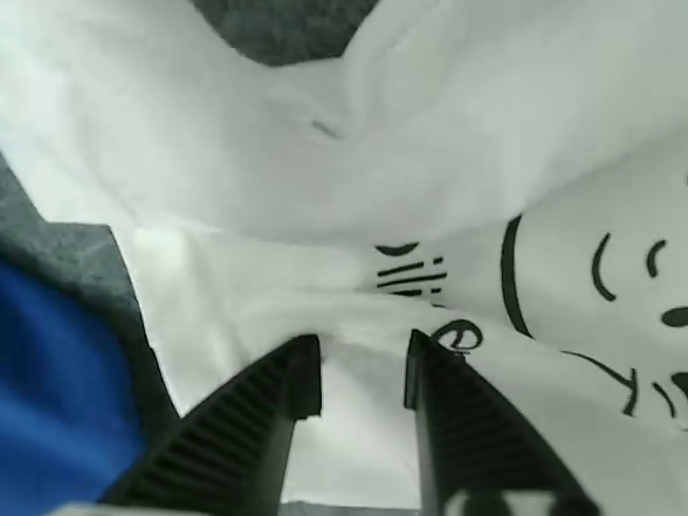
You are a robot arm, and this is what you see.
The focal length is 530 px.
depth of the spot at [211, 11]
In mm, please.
110 mm.
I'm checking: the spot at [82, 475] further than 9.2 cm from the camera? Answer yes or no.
Yes.
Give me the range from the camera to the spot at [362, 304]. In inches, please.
5.2 in.
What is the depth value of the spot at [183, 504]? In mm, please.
81 mm.
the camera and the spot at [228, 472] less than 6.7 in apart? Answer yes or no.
Yes.
